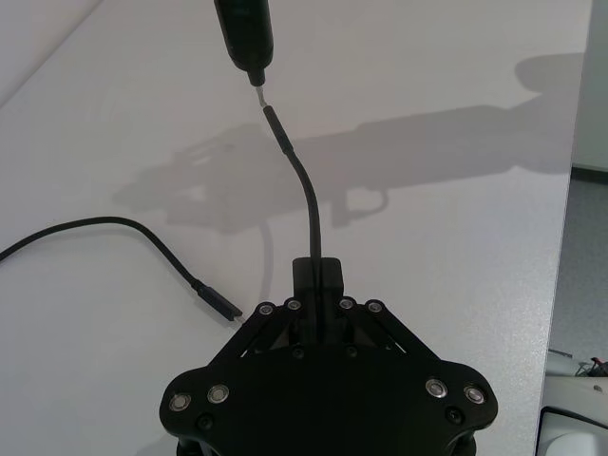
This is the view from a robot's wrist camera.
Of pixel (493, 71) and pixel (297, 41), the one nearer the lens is pixel (493, 71).
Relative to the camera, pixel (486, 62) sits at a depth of 370 millimeters.
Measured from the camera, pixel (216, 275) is 259 millimeters away.
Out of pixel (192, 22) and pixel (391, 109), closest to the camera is pixel (391, 109).
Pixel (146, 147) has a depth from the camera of 339 millimeters.
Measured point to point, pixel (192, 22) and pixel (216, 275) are 374 millimeters apart.
